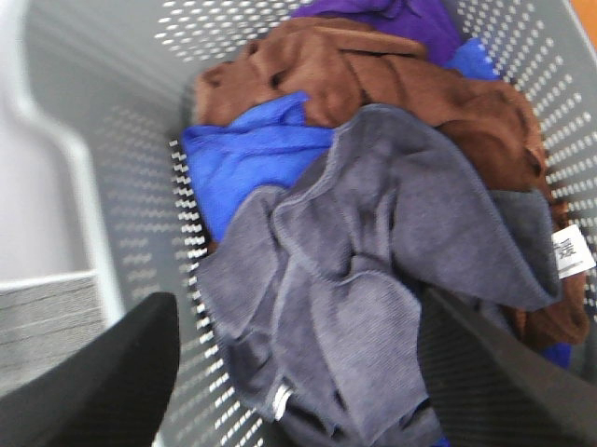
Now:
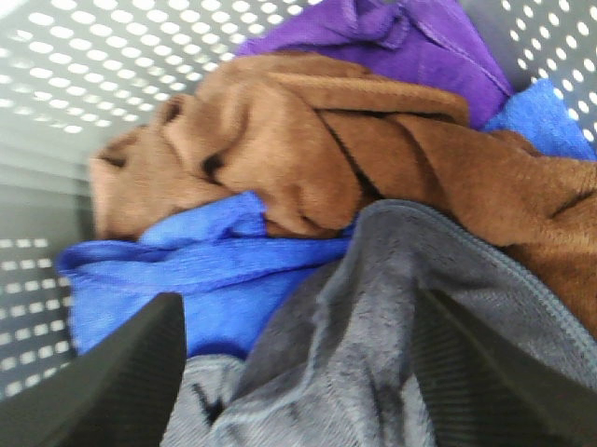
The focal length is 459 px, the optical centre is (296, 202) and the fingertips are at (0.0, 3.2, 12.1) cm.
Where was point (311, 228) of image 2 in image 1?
[330, 121]
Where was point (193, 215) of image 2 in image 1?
[264, 107]
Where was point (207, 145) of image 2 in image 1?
[275, 66]
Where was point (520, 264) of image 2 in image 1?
[445, 136]
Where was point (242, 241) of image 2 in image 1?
[290, 127]
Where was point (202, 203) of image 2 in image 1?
[270, 99]
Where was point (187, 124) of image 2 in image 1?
[263, 54]
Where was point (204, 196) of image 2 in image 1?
[272, 95]
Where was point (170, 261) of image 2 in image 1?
[249, 133]
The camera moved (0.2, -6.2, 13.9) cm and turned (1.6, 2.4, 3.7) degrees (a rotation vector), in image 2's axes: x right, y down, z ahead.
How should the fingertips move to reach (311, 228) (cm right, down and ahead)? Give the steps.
Match in image 1: (330, 121)
Lens distortion: small
Corrected for the turn = (330, 121) rotated by (-1.6, -2.4, -3.7) degrees = (306, 133)
Parallax in y = 133 − 228 = -95 px
Pixels from centre = 133 − 202 = -69 px
Depth = (focal length × move down − pixels from centre × move ahead) / parallax = (459 × (-6.2) − (-69) × 13.9) / (-95) = (-2845.8 − (-959.1)) / (-95) = -1886.7 / (-95) = 19.9 cm
Right of the camera = (x − centre x) × depth / focal length = (311 − 296) × 19.9 / 459 = 0.7 cm
Down from the camera = (y − centre y) × depth / focal length = (228 − 202) × 19.9 / 459 = 1.1 cm
From the fingertips = (right, down, depth) − fingertips = (0.7, 1.1, 19.9) − (0.0, 3.2, 12.1) = (0.7, -2.1, 7.8) cm
Would the fingertips close on that exact spot? no
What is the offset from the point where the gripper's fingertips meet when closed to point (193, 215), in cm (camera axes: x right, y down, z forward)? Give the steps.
Match in image 1: (264, 107)
Lens distortion: small
Corrected for the turn = (264, 107) rotated by (-1.6, -2.4, -3.7) degrees = (239, 123)
Parallax in y = 123 − 215 = -92 px
Pixels from centre = 123 − 202 = -79 px
Depth = (focal length × move down − pixels from centre × move ahead) / parallax = (459 × (-6.2) − (-79) × 13.9) / (-92) = (-2845.8 − (-1098.1)) / (-92) = -1747.7 / (-92) = 19.0 cm
Right of the camera = (x − centre x) × depth / focal length = (193 − 296) × 19.0 / 459 = -4.3 cm
Down from the camera = (y − centre y) × depth / focal length = (215 − 202) × 19.0 / 459 = 0.5 cm
From the fingertips = (right, down, depth) − fingertips = (-4.3, 0.5, 19.0) − (0.0, 3.2, 12.1) = (-4.3, -2.7, 6.9) cm
Would the fingertips close on that exact spot? no
